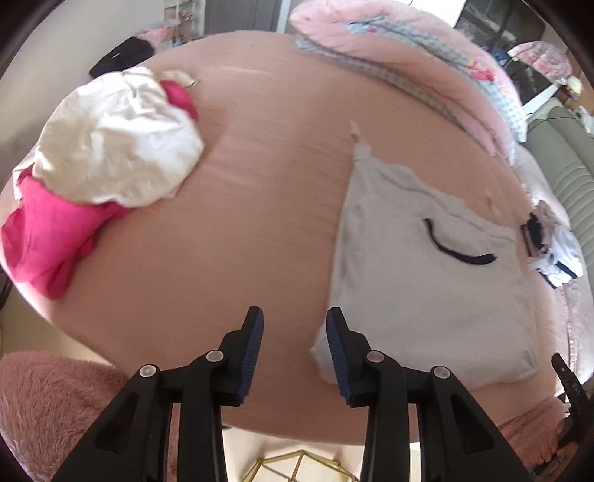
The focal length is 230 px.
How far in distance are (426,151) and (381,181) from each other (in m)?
0.207

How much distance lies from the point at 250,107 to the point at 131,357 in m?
0.373

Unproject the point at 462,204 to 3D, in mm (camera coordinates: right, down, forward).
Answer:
(280, -82, 297)

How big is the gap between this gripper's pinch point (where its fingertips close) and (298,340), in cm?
4.9

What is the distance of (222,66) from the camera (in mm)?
409

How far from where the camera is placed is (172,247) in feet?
0.598

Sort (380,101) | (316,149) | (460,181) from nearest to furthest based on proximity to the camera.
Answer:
(316,149), (460,181), (380,101)

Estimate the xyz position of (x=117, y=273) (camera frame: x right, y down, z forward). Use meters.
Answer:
(-0.156, 0.018, 0.159)

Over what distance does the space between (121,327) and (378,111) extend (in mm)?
565

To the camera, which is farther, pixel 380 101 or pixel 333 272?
pixel 380 101

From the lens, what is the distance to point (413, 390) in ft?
0.205

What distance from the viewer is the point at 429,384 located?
62 millimetres

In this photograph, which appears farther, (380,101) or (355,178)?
(380,101)

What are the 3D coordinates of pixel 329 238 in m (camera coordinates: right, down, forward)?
(0.034, -0.015, 0.217)

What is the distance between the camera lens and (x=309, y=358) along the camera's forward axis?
16.2cm

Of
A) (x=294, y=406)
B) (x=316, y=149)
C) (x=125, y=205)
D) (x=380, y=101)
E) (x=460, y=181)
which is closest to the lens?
(x=294, y=406)

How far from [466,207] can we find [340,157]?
0.243m

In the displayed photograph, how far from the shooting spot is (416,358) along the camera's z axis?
164 mm

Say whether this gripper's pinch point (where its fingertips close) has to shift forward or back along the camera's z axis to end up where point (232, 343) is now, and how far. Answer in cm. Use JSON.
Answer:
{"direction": "back", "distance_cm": 4.6}

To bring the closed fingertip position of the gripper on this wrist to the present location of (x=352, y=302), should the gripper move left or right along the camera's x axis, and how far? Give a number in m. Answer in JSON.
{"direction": "right", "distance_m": 0.050}

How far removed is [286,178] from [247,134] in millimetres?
97

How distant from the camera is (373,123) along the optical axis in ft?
1.206

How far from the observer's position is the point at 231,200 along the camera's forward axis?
217 millimetres

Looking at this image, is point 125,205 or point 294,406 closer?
point 294,406

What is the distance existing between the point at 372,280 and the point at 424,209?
15.5cm

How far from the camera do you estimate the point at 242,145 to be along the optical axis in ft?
0.854

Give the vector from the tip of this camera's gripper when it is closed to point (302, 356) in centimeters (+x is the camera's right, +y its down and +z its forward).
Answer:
(0.7, 4.4, 3.1)
